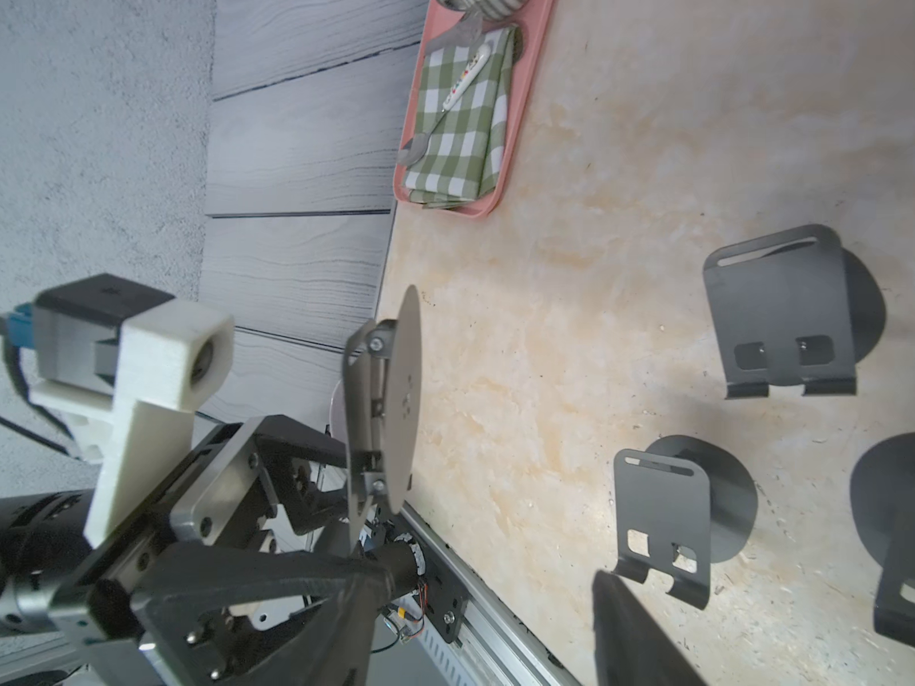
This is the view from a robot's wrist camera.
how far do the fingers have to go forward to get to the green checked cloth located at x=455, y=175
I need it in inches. The green checked cloth located at x=455, y=175: 17.2 inches.
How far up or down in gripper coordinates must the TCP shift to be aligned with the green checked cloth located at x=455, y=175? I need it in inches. The gripper's vertical error to the green checked cloth located at x=455, y=175, expressed in its own frame, is 2.8 inches up.
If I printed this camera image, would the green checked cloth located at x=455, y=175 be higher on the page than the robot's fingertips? Yes.
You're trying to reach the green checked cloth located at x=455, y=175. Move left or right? It's left for the green checked cloth located at x=455, y=175.
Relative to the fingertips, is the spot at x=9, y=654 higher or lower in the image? The spot at x=9, y=654 is lower in the image.
